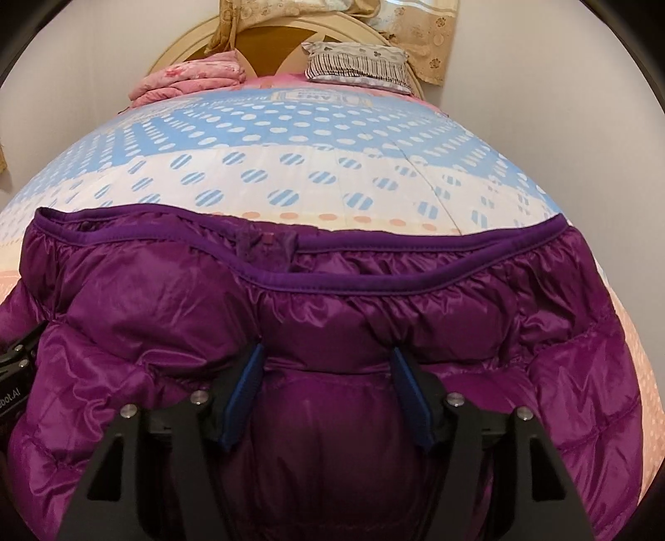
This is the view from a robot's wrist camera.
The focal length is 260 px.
Pixel (190, 351) — depth? Answer in a sentence.
The camera is separated from pixel (190, 351) by 9.0 cm.
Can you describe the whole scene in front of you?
You are in a bedroom with pale walls, facing a bed covered in dotted bedding, with a rounded headboard and patterned curtains at the far end. In the foreground, two black grippers with blue pads are at a shiny purple quilted garment. A folded pink bundle and a striped, patterned pillow lie near the headboard.
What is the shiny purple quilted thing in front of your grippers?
It is a padded garment that looks like a puffer jacket.
Need depth of the jacket at (328, 416) from the camera. Answer in a sentence.
The range from the camera to the jacket at (328, 416) is 8.4 cm.
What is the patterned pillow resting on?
The bed
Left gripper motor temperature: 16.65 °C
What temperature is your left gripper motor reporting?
The left gripper motor is reporting 16.65 °C.
